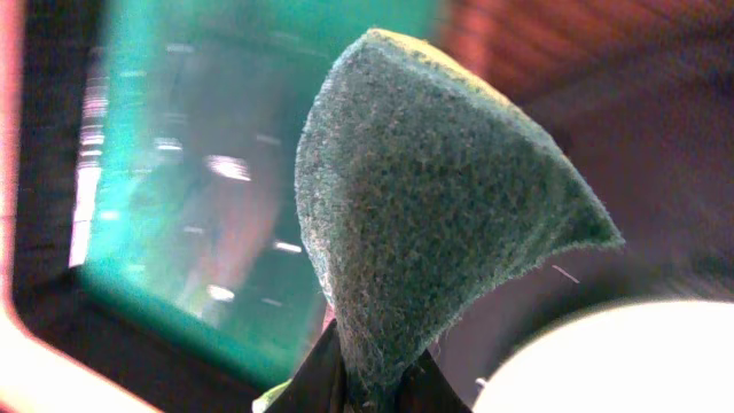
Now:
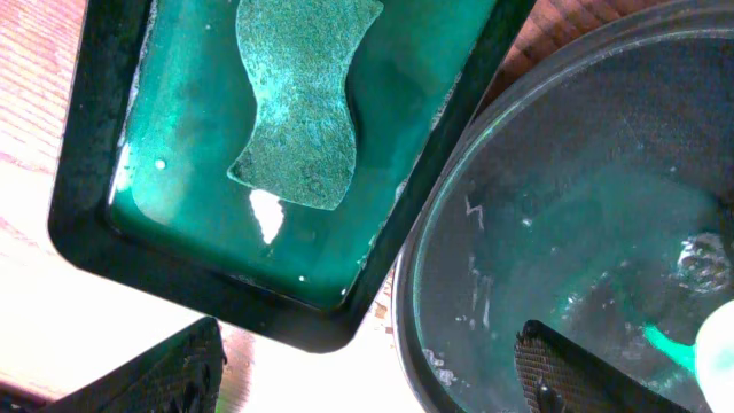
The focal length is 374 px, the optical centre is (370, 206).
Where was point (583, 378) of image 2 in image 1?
on the gripper
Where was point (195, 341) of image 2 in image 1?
on the gripper
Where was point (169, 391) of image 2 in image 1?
on the gripper
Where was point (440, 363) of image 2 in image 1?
out of view
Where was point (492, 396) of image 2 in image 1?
out of view
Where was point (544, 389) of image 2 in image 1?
on the gripper
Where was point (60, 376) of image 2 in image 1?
out of view
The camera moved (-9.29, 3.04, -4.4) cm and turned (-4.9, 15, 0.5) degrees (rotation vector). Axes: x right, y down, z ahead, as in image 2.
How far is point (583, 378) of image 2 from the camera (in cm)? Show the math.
In image 1: it moves with the camera, so can't triangulate
Depth: about 6.8 cm
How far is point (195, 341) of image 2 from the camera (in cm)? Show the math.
In image 1: it moves with the camera, so can't triangulate
Depth: about 8.3 cm
